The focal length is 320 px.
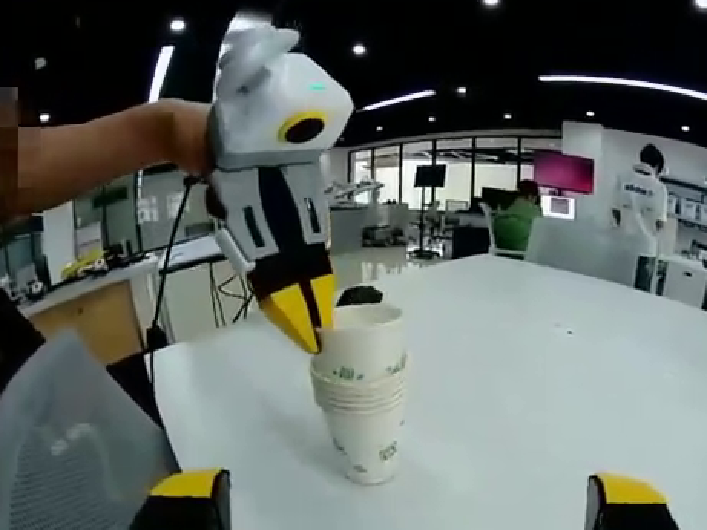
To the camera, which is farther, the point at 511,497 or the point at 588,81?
the point at 588,81

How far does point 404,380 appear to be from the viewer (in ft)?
0.70

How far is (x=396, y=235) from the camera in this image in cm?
540.0

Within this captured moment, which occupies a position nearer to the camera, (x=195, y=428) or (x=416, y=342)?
(x=195, y=428)

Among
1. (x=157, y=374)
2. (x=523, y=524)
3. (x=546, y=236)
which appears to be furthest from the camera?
(x=546, y=236)

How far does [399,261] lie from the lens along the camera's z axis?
183.82 inches

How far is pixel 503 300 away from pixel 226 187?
651 millimetres

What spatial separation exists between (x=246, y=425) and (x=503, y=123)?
6.03 meters

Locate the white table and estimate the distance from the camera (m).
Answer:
(575,405), 0.288 m

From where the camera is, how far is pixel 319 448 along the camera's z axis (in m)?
0.27

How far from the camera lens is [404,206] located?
5346mm

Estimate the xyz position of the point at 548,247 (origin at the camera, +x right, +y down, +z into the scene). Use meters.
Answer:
(0.716, -0.092, 1.052)

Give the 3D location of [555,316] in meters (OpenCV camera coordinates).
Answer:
(0.417, 0.094, 0.570)

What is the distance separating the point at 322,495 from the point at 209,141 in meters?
0.28

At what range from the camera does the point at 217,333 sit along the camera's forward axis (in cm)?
57.0

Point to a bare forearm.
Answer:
[98,157]

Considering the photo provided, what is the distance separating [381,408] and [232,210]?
16.1 centimetres

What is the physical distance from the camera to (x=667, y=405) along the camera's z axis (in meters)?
0.24

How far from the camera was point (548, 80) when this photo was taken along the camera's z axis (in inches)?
108.28
